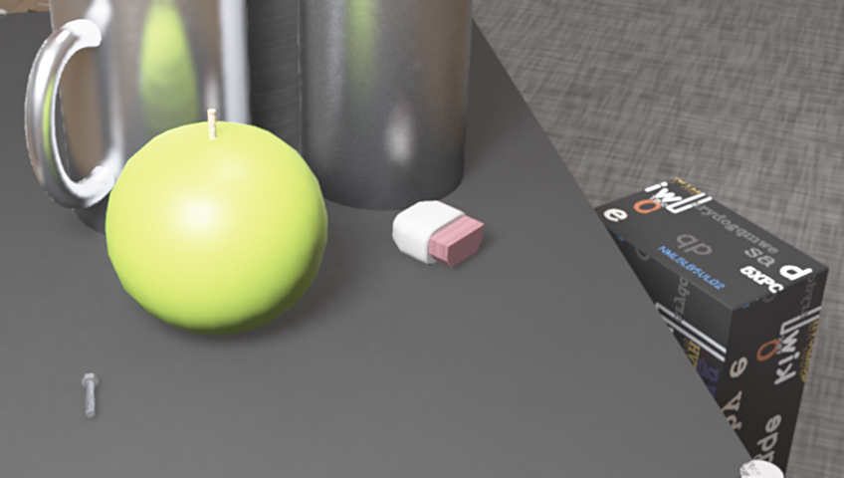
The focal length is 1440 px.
Need depth of the bolt near 90,392 from the camera.
The camera is 0.478 meters from the bolt near 90,392.

Tell me the distance from the camera to the mug near 129,87.
It's about 0.530 meters away.

Work out whether the plug near 437,233 or the point at 425,470 is the more distant one.
My answer is the plug near 437,233.

I'm checking: the point at 819,373 further than 1 meter from the camera? Write 1 for yes and 0 for no.
0

